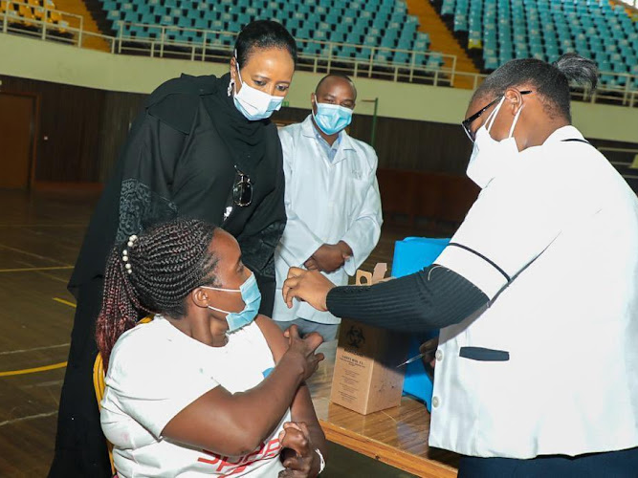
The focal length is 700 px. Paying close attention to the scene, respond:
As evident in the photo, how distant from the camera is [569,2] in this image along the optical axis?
2140cm

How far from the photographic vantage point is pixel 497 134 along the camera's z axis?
62.8 inches

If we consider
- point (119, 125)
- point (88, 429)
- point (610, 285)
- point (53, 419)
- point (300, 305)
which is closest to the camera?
point (610, 285)

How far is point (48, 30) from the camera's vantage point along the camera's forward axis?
16.6 metres

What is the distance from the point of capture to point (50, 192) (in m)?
16.0

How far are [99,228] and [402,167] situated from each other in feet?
50.1

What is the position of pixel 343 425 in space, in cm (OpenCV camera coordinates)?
(7, 54, 204)

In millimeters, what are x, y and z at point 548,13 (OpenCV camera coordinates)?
(6661, -6536, 20286)

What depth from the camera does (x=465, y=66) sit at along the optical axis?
18.1 metres

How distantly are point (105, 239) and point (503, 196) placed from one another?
48.4 inches

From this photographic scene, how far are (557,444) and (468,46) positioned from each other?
60.2 feet

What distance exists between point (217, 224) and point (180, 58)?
15524 mm

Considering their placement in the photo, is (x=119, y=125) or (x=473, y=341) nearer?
(x=473, y=341)

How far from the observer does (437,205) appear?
15199mm

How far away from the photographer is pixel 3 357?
15.4 feet

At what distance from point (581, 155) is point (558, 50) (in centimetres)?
1802

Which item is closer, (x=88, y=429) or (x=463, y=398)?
(x=463, y=398)

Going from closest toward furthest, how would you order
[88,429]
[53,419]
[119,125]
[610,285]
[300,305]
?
[610,285], [88,429], [300,305], [53,419], [119,125]

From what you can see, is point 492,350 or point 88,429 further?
point 88,429

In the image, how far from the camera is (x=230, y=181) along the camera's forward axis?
2215 mm

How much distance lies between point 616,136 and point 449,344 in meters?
15.4

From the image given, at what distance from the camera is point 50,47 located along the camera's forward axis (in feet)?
51.7

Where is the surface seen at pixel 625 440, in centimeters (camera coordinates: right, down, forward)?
(63, 42, 144)
